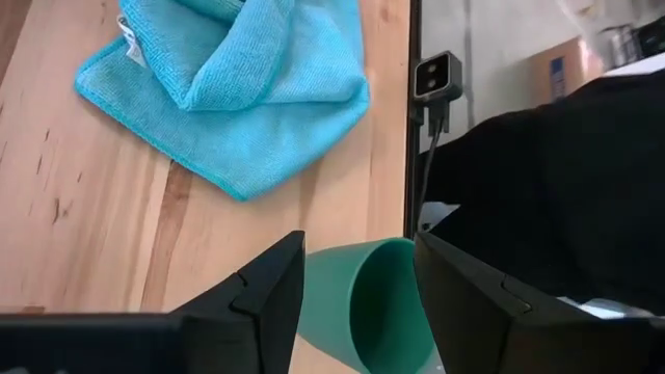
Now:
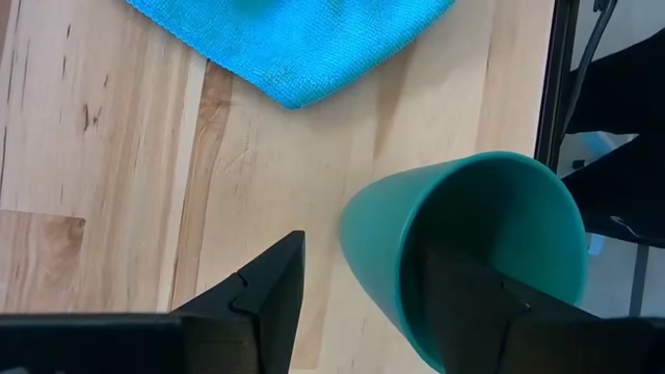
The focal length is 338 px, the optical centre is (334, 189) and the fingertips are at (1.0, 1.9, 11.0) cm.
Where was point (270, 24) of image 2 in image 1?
[225, 137]
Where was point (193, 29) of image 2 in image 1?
[164, 138]
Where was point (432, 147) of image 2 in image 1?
[338, 230]
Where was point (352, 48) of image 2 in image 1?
[287, 158]
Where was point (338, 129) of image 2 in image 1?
[273, 217]
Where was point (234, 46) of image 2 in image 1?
[196, 152]
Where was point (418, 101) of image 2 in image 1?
[326, 195]
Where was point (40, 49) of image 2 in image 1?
[16, 150]
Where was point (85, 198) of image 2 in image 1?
[47, 287]
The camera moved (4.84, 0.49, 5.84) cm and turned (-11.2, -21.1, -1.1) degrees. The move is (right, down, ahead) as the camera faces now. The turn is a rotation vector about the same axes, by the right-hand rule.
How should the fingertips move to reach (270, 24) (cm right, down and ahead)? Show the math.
In image 1: (225, 137)
Lens distortion: small
With the camera's turn undone = (225, 137) rotated by (11.2, 21.1, 1.1) degrees = (353, 69)
Shift in x = 353 - 270 = 83 px
Pixels from centre = 353 - 334 = 19 px
Depth = (focal length * move right - pixels from centre * move ahead) / shift = (338 * 4.84 - 19 * 5.84) / 83 = (1635.92 - 110.96) / 83 = 1524.96 / 83 = 18.4 cm
Right of the camera = (x - centre x) * depth / focal length = (270 - 334) * 18.4 / 338 = -3.5 cm
Down from the camera = (y - centre y) * depth / focal length = (24 - 189) * 18.4 / 338 = -9.0 cm
Offset = (right, down, depth) - fingertips = (-3.5, -9.0, 18.4) - (1.0, 1.9, 11.0) = (-4.5, -10.9, 7.4) cm
Between the fingers? no
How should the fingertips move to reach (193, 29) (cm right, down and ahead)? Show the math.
In image 1: (164, 138)
Lens distortion: small
With the camera's turn undone = (164, 138) rotated by (11.2, 21.1, 1.1) degrees = (298, 74)
Shift in x = 298 - 193 = 105 px
Pixels from centre = 298 - 334 = -36 px
Depth = (focal length * move right - pixels from centre * move ahead) / shift = (338 * 4.84 - (-36) * 5.84) / 105 = (1635.92 - (-210.24)) / 105 = 1846.16 / 105 = 17.6 cm
Right of the camera = (x - centre x) * depth / focal length = (193 - 334) * 17.6 / 338 = -7.3 cm
Down from the camera = (y - centre y) * depth / focal length = (29 - 189) * 17.6 / 338 = -8.3 cm
Offset = (right, down, depth) - fingertips = (-7.3, -8.3, 17.6) - (1.0, 1.9, 11.0) = (-8.3, -10.2, 6.6) cm
Between the fingers? no
